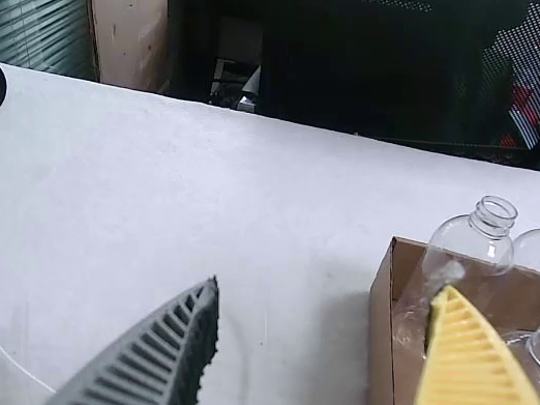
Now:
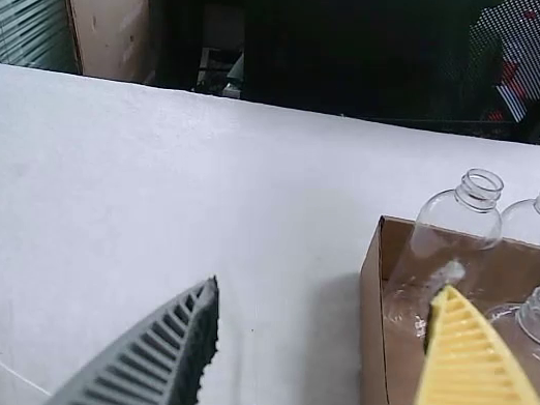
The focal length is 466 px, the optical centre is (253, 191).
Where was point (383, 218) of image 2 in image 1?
[395, 238]
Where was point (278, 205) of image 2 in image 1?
[290, 220]
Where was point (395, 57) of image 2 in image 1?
[411, 79]
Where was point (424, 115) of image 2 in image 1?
[437, 137]
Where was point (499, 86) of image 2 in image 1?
[511, 111]
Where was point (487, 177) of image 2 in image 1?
[501, 205]
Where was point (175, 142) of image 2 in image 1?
[191, 153]
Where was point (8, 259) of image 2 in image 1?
[25, 261]
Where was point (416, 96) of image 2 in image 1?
[430, 118]
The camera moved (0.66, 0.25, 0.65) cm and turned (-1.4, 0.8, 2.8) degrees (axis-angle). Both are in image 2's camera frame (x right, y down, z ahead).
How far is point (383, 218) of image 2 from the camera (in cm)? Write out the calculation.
In image 1: (395, 238)
Lens distortion: small
Without the rotation = (395, 238) rotated by (1.4, -0.8, -2.8) degrees = (389, 220)
Disparity in x = 389 − 383 = 6 px, too small to triangulate
Estimated depth ≈ 33.1 cm
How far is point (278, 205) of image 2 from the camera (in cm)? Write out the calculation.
In image 1: (290, 220)
Lens distortion: small
Without the rotation = (290, 220) rotated by (1.4, -0.8, -2.8) degrees = (285, 207)
Disparity in x = 285 − 278 = 7 px, too small to triangulate
Estimated depth ≈ 43.9 cm
